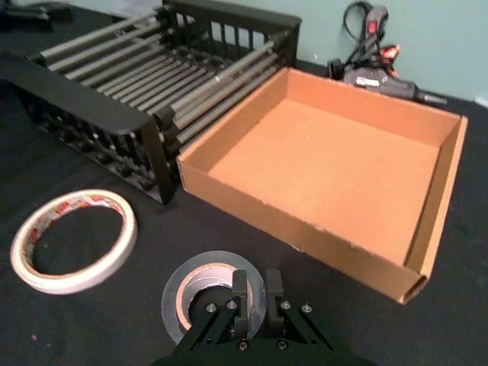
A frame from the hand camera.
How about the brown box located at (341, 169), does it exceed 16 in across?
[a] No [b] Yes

a

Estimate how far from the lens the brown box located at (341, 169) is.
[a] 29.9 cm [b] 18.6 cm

a

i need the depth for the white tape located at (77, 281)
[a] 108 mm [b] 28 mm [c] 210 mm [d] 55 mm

c

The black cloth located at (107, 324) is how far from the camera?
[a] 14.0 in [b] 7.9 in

b

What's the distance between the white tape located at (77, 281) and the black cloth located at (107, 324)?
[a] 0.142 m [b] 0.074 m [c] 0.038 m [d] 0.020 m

c

